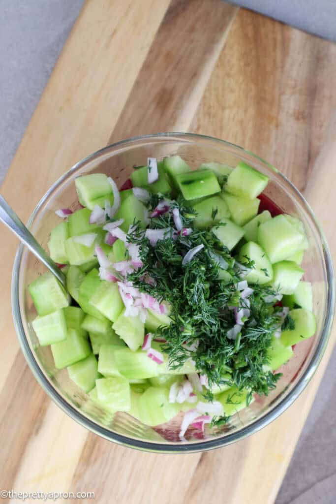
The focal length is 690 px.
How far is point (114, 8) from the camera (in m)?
0.47
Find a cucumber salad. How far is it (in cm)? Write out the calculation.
Pixel: (175, 292)
Opposite edges: (40, 344), (304, 234)
Size in the image = √((304 − 40)² + (344 − 234)²) = 286 px
Real size ≈ 16.5 cm
Distance = focal length × real size / size in the image = 690 × 16.5 / 286 = 39.8 cm
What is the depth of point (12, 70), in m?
0.54
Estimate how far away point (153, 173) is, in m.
0.41
